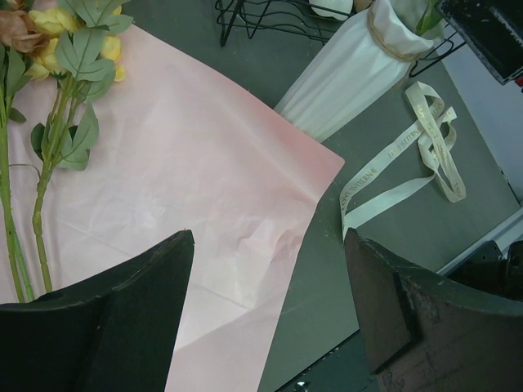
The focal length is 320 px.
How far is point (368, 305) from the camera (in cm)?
11.2
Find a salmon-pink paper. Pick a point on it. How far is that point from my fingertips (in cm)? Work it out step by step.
Where the fingertips would meet: at (267, 237), depth ≈ 14.9 cm
Salmon-pink paper: at (191, 154), depth ≈ 41.0 cm
Ahead = object depth - fingertip depth = 41.0 - 14.9 = 26.1 cm
Right of the fingertips ≈ -9.6 cm
Down from the fingertips ≈ -7.3 cm
Distance = √(ahead² + right² + down²) = √(26.1² + (-9.6)² + (-7.3)²) = 28.8 cm
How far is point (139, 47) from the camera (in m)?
0.42
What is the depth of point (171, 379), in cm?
33.5
